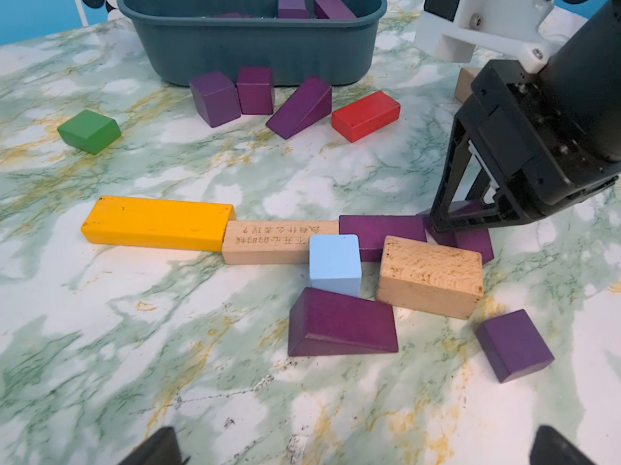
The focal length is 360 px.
Question: If the picture were rotated 90 degrees to the right, would the tan block near x=429, y=274 sit below or above the printed tan bar? Format: JSON
Answer: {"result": "below"}

Question: After rotating the frame by 180°, which direction from the tan block near x=429, y=274, left or right, would you look to find the printed tan bar? Format: JSON
Answer: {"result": "right"}

